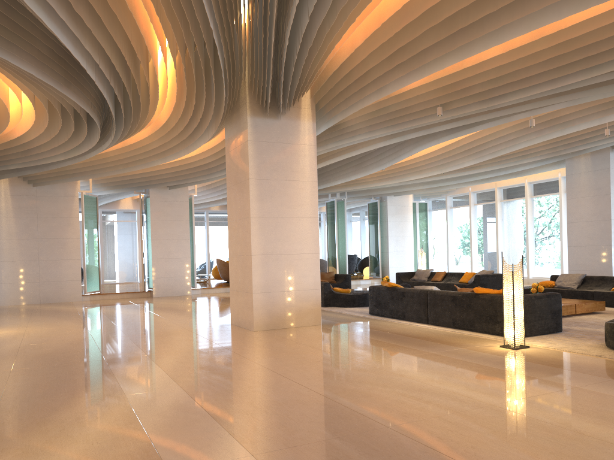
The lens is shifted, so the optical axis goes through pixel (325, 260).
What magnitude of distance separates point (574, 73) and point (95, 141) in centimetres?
849

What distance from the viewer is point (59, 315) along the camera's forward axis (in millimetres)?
12164

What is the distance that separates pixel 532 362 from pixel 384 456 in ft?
10.3

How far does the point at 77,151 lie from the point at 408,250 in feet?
45.2

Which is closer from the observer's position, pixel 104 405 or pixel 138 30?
pixel 104 405

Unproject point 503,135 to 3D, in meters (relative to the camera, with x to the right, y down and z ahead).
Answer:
(4.04, -2.83, 12.04)

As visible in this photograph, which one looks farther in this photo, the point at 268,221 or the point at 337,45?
the point at 268,221

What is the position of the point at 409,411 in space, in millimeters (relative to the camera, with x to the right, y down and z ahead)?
(645, 1160, 4095)

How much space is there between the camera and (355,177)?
16.2 m

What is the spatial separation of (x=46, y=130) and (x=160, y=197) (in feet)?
20.7

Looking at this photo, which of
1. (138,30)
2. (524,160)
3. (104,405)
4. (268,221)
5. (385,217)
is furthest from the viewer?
(385,217)

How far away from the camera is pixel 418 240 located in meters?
22.7

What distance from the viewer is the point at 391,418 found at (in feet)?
12.9

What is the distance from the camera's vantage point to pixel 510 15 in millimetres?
5518

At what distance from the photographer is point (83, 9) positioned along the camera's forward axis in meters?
5.35

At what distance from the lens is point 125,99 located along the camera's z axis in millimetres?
10227

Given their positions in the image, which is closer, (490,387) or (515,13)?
(490,387)

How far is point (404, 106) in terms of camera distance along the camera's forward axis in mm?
9264

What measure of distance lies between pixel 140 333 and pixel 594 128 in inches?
400

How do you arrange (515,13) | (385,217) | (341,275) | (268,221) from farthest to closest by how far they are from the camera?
(385,217) → (341,275) → (268,221) → (515,13)

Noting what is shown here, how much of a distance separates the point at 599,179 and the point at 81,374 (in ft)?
40.7

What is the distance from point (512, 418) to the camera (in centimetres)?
385

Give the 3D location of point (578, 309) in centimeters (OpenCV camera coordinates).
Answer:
(444, 86, 933)
